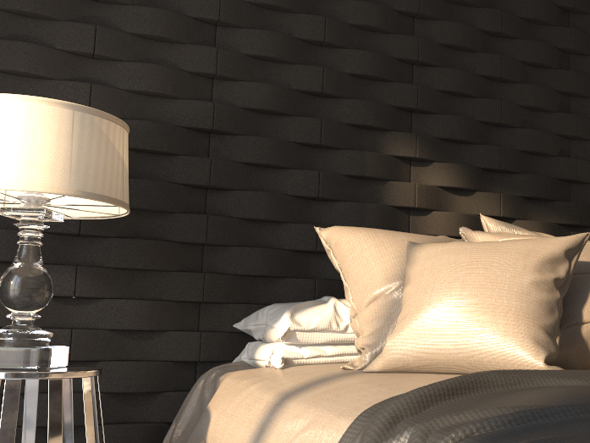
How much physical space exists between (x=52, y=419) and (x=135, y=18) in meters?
1.42

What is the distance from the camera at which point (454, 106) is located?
3.03m

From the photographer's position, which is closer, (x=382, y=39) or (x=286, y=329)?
(x=286, y=329)

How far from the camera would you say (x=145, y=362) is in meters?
2.50

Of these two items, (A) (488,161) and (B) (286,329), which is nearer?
(B) (286,329)

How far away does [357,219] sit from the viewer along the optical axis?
2.80 meters

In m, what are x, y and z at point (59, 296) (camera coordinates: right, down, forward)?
(-0.74, 0.24, 2.49)

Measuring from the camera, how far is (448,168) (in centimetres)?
295

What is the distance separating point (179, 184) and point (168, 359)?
1.94 ft

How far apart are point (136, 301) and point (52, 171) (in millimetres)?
796

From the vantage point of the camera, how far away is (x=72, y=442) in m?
2.11

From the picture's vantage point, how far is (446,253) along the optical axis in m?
1.91

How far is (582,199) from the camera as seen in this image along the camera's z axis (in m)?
3.19

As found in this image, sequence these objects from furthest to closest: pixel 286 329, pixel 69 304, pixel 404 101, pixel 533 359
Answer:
1. pixel 404 101
2. pixel 69 304
3. pixel 286 329
4. pixel 533 359

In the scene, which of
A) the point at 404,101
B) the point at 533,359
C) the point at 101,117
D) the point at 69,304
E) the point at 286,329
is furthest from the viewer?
the point at 404,101

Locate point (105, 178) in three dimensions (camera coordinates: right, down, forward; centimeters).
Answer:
(-46, -11, 191)

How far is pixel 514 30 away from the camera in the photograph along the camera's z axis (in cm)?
314

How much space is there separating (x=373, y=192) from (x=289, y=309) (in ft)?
2.58

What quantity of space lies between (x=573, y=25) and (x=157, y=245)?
2117mm

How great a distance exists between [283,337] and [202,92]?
100 cm

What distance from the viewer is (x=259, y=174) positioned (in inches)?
108

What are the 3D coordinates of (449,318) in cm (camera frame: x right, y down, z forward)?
(37, 23, 174)

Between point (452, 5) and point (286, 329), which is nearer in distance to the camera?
point (286, 329)
